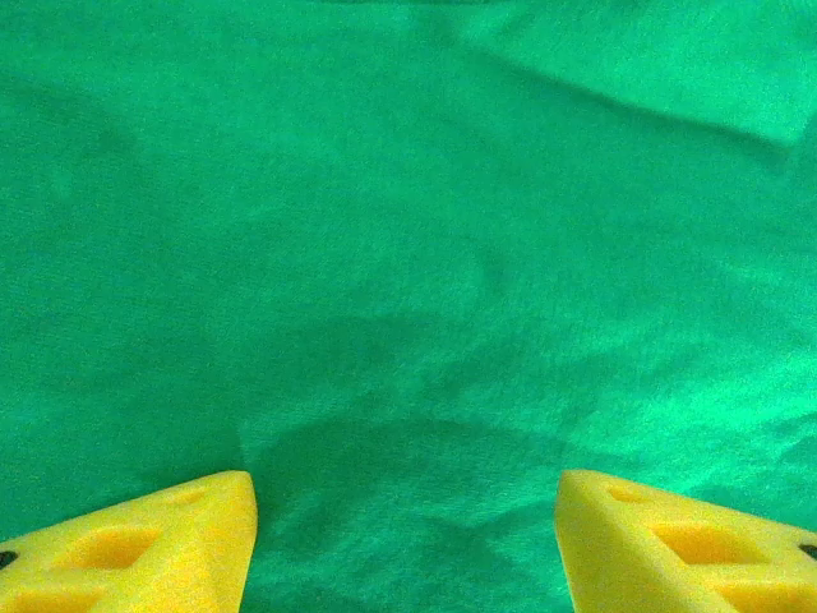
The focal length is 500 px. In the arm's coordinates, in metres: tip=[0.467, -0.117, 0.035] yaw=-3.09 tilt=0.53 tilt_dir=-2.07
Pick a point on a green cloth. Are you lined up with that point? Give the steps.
Green cloth: pixel (341, 256)
Going straight down, the gripper lands at: (392, 482)
Error right in the image: about -0.011 m
Error up in the image: about 0.046 m
Image right, in the arm's axes = (cos(yaw), sin(yaw)) = (cos(-3.09), sin(-3.09)) = (-0.999, -0.052)
Image up, in the arm's axes = (-sin(yaw), cos(yaw)) = (0.052, -0.999)
Move = error right * image right + error up * image up = -0.011 * (-0.999, -0.052) + 0.046 * (0.052, -0.999) = (0.013, -0.045) m
Target = tip + move = (0.467, -0.117) + (0.013, -0.045) = (0.480, -0.162) m
Distance to move = sqrt(0.013^2 + (-0.045)^2) = 0.047 m
Lined up (within 0.02 m)? 0.047 >= 0.02, so no
